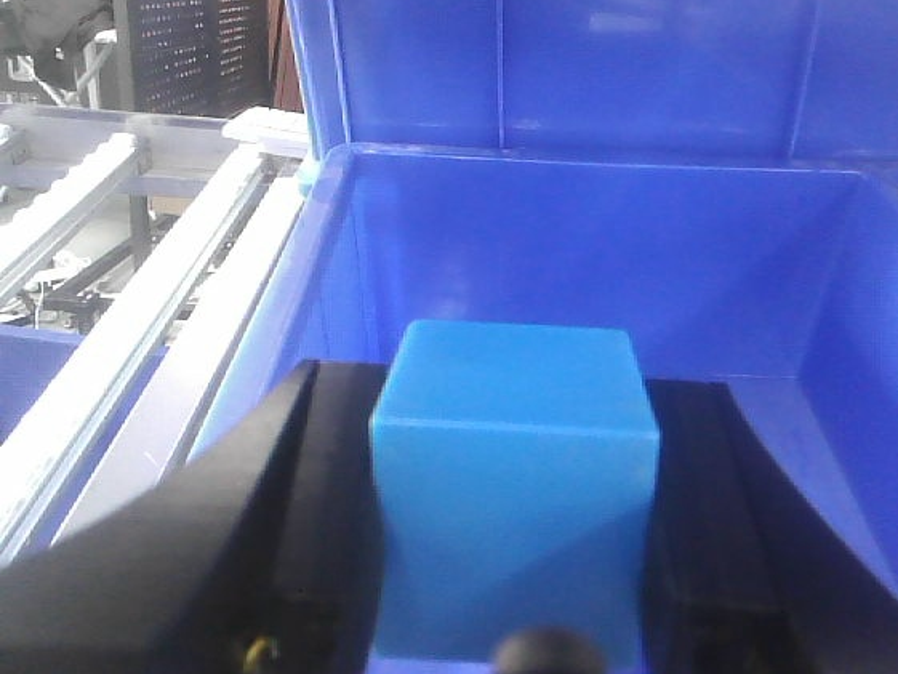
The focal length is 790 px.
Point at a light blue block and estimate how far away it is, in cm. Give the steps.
Location: (513, 503)
Edge pixels: (501, 638), (523, 325)
Apparent span = √((523 − 501)² + (638 − 325)²) = 314 px
True span ≈ 4.1 cm
Depth = focal length × true span ÷ apparent span = 790 × 4.1 ÷ 314 = 10.3 cm
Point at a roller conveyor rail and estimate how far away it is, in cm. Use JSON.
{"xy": [144, 277], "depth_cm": 68.3}
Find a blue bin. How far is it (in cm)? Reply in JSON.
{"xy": [897, 327], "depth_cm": 43.6}
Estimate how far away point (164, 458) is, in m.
0.435
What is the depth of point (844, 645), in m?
0.065
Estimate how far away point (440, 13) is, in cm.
46.4
